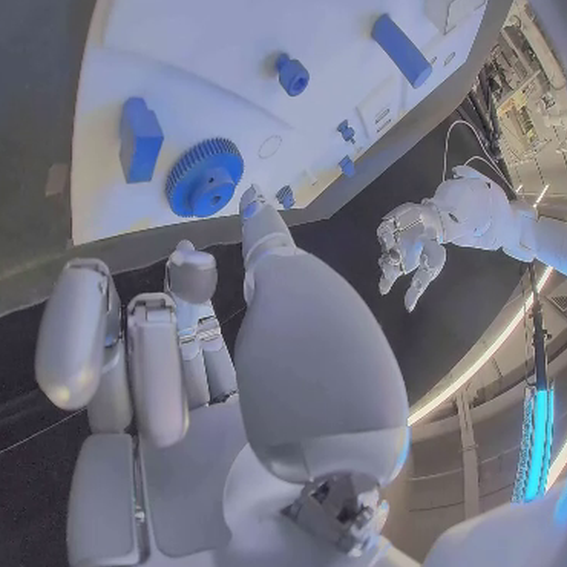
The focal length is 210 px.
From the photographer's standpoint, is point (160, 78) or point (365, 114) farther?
point (365, 114)

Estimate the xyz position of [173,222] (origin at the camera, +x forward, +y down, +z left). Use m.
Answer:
(0.170, -0.046, 0.100)

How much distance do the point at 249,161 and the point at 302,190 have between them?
0.577 ft

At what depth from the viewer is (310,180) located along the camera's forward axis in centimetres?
30.7

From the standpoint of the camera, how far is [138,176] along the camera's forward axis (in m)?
0.066

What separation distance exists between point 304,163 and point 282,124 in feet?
0.319

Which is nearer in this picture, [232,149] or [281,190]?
[232,149]

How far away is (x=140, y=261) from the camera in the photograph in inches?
7.34

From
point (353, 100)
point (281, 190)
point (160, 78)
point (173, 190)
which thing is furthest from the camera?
point (281, 190)

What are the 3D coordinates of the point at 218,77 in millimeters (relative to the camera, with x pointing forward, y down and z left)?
(70, -73, 25)

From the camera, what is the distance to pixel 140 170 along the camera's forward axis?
65 millimetres

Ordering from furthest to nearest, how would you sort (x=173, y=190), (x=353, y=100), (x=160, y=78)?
1. (x=353, y=100)
2. (x=173, y=190)
3. (x=160, y=78)

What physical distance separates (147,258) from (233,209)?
10.9 centimetres

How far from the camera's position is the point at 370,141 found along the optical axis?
0.305 m

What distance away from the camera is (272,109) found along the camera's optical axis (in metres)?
0.110

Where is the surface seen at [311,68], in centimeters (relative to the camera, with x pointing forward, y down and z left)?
(9.5, -9.9, -2.1)

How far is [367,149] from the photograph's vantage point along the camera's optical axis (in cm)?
33.4

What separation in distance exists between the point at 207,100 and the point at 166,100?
2.4 cm

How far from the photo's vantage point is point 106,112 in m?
0.053

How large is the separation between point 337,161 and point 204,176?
253 millimetres

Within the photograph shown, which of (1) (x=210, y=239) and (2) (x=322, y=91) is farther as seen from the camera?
(1) (x=210, y=239)

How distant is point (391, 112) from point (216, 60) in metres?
0.260

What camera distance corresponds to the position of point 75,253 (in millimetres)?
103
